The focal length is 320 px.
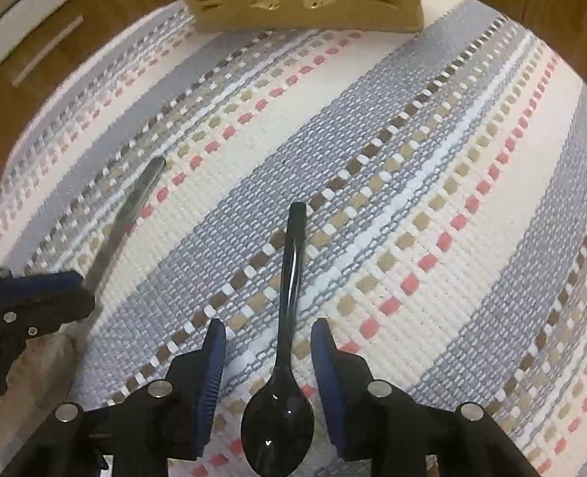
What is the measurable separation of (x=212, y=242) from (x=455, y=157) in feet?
0.437

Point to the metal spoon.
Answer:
(129, 219)

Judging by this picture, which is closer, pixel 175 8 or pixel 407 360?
pixel 407 360

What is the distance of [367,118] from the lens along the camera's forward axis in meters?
0.162

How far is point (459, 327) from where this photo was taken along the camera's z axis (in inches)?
4.71

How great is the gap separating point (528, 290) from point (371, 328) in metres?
0.082

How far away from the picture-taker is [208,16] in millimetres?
202

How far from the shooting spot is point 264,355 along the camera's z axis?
0.129m

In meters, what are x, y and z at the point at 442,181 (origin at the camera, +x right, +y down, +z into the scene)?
(0.074, -0.029, 0.143)

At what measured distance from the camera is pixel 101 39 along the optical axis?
14.32 inches

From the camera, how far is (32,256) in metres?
0.173

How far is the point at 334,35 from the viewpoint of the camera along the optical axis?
192mm

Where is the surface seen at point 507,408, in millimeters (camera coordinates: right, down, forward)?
(99, 74, 102)

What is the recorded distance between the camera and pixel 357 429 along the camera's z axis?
0.220 ft

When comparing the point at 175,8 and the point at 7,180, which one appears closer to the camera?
the point at 7,180

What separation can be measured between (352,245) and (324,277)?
1.9cm

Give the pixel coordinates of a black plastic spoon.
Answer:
(278, 424)

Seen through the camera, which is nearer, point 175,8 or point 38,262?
point 38,262

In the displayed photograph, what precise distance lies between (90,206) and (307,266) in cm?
14.7
